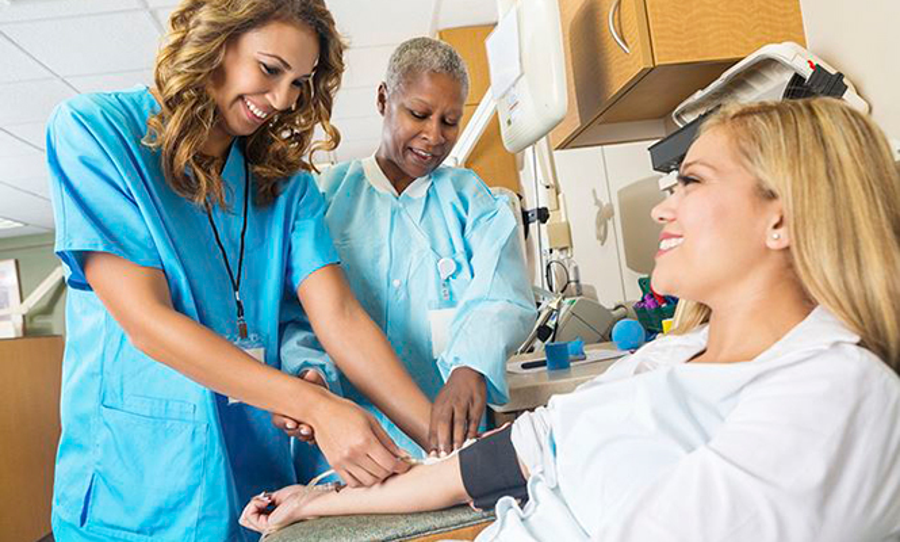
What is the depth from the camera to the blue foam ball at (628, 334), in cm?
193.5
